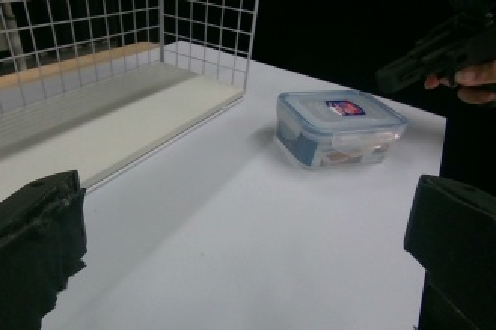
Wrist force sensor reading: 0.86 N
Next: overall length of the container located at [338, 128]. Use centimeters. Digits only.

13.1

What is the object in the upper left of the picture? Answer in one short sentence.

It is a white wire grid rack with a flat pale base.

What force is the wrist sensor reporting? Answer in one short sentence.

The wrist force sensor reads 0.86 N.

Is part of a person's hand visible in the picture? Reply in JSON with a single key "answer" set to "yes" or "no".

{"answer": "yes"}

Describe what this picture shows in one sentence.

A clear plastic box with a lid sits on a white table beside a white wire rack, with dark gripper fingers at the left and right edges.

